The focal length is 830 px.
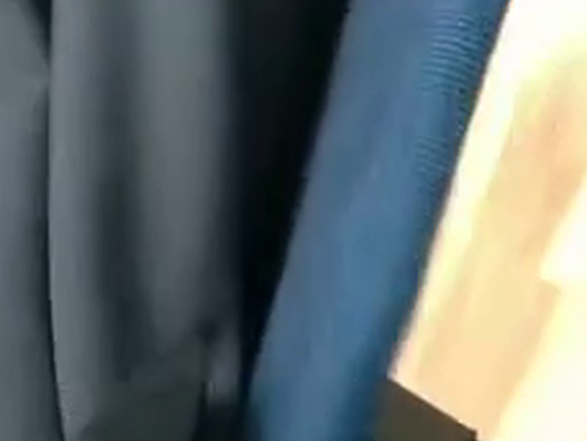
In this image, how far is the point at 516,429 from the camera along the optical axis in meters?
0.351

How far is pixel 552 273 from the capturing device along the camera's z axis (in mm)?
351

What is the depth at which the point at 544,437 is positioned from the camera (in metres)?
0.351

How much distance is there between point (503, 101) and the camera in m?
0.351

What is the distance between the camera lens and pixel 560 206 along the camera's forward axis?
35.1cm

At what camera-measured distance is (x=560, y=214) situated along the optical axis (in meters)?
0.351
